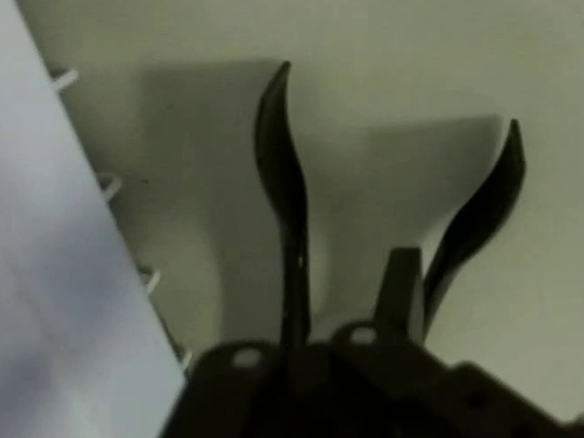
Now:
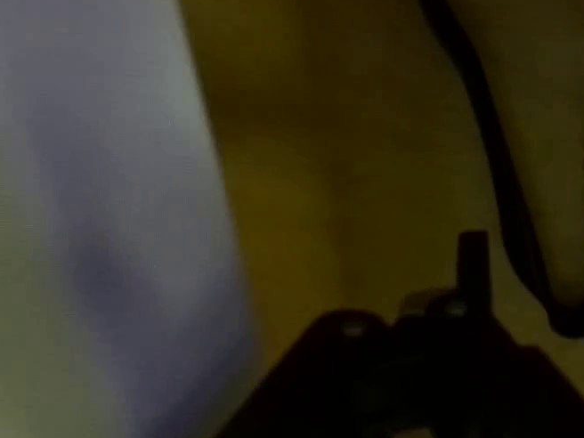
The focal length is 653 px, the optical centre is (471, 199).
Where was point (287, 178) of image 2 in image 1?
hidden
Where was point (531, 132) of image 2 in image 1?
out of view
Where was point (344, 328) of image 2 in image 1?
on the gripper
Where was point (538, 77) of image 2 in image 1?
out of view
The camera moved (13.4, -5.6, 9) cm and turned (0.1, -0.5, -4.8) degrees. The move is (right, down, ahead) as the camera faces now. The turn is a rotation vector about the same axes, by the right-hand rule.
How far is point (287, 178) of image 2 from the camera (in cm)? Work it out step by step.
Same point in image 1: hidden, so can't triangulate
Depth ≈ 27.3 cm
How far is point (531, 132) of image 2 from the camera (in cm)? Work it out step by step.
Same point in image 1: out of view, so can't triangulate
Depth ≈ 24.3 cm
